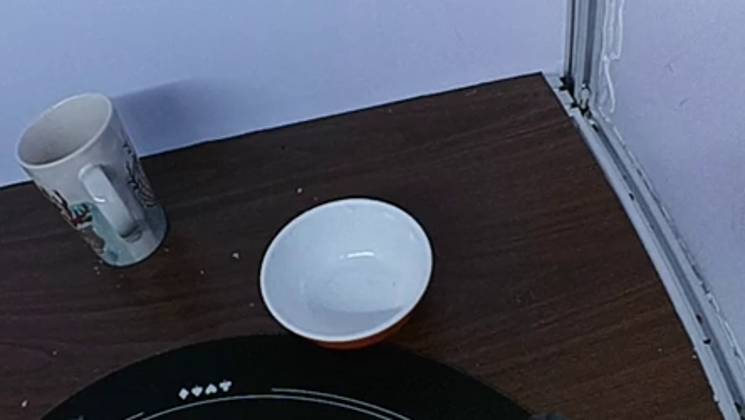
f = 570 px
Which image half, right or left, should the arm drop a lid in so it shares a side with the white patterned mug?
left
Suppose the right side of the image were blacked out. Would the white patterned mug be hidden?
no
